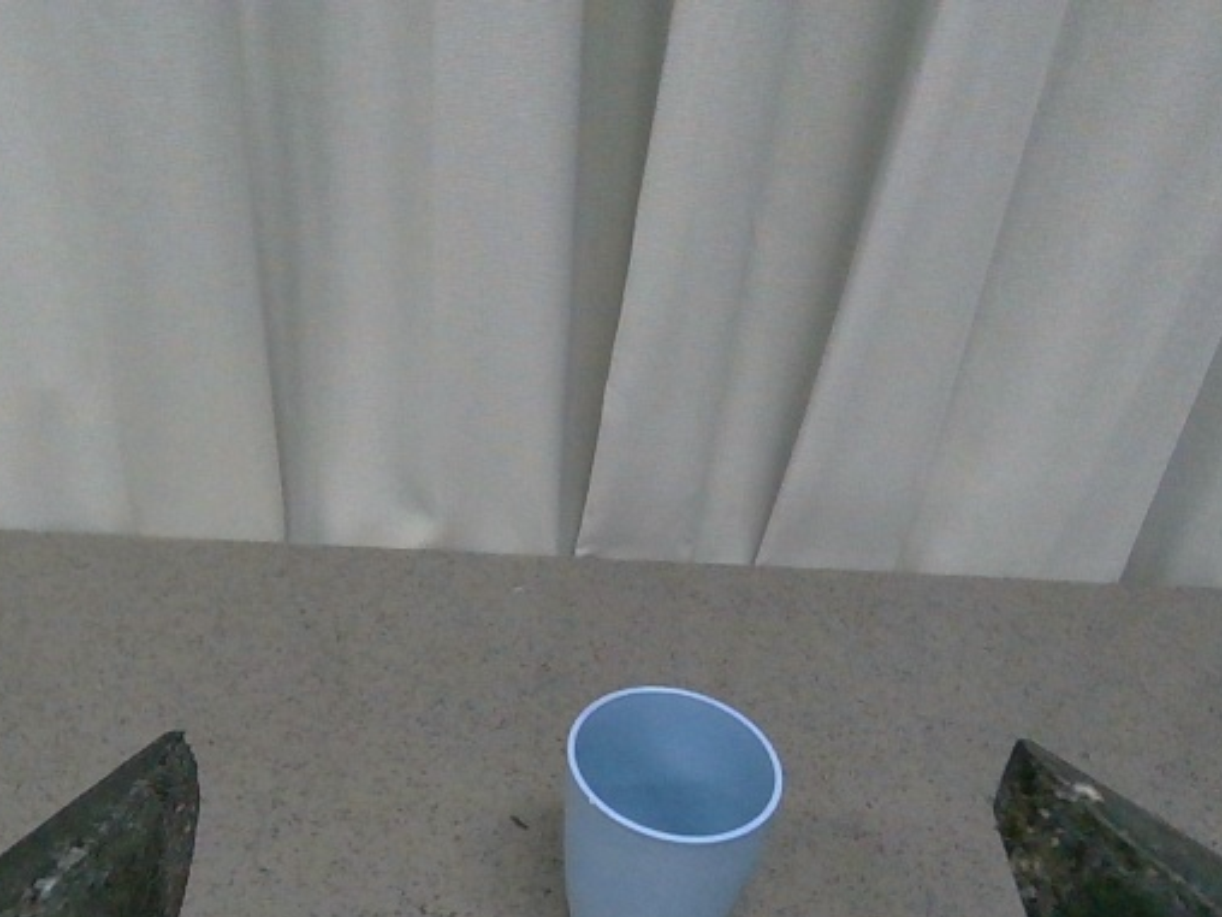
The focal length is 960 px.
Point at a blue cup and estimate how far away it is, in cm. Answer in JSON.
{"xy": [672, 771], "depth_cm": 39.9}
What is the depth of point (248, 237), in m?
0.547
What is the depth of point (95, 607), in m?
0.581
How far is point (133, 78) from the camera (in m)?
0.500
